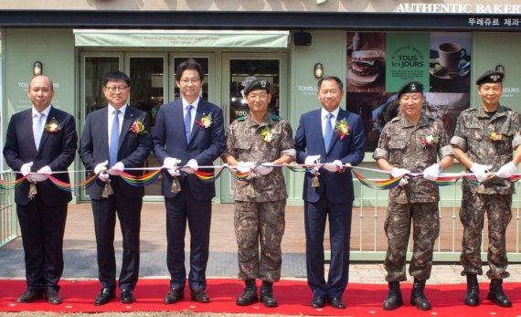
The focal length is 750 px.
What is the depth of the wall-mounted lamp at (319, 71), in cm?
1252.3
